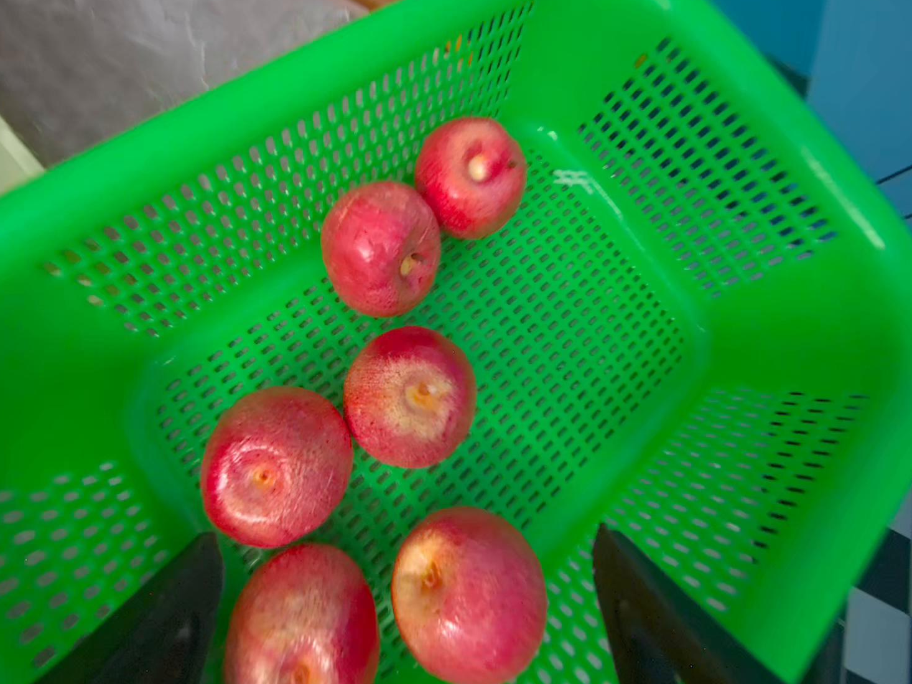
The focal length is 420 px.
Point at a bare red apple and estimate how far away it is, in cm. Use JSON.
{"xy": [275, 473], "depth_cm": 16.5}
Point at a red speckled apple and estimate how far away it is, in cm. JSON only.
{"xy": [304, 637], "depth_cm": 15.2}
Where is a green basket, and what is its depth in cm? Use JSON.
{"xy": [698, 320], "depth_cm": 27.4}
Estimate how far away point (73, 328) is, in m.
0.165
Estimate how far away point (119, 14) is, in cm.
26.5
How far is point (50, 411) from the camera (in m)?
0.164
